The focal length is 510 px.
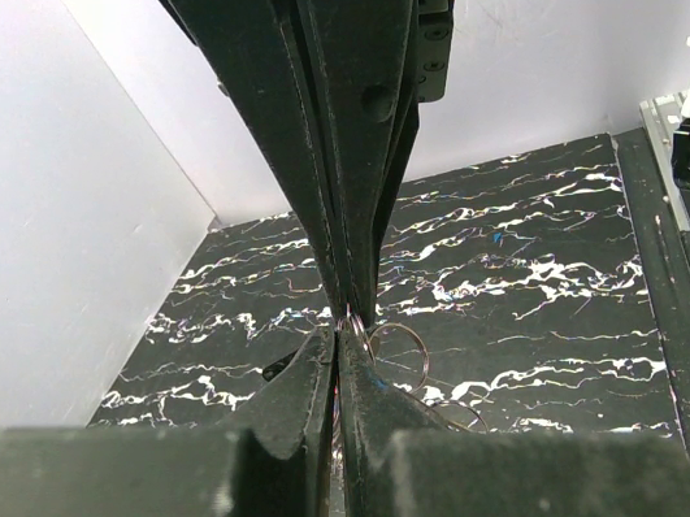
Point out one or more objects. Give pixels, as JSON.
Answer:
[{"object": "keyring", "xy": [398, 351]}]

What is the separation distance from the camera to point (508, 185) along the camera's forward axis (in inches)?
27.14

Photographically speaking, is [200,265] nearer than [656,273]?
No

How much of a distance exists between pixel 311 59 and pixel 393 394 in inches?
2.96

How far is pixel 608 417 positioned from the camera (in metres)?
0.40

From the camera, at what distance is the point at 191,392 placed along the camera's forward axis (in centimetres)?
65.4

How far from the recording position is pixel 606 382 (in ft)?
1.40

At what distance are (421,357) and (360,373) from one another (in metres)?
0.44

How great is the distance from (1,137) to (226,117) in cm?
32.5

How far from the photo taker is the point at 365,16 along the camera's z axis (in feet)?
0.35

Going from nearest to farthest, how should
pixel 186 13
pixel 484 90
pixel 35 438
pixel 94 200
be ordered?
pixel 35 438 → pixel 186 13 → pixel 484 90 → pixel 94 200

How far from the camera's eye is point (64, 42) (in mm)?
771

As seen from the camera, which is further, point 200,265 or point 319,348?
point 200,265

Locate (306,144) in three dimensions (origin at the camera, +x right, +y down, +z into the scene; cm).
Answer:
(-1.0, -2.9, 13.1)

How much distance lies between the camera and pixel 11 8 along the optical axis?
2.311 ft

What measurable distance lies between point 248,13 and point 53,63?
0.80 metres

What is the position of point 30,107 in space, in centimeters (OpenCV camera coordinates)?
(-43.9, -21.1, 71.0)

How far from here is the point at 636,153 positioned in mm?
640
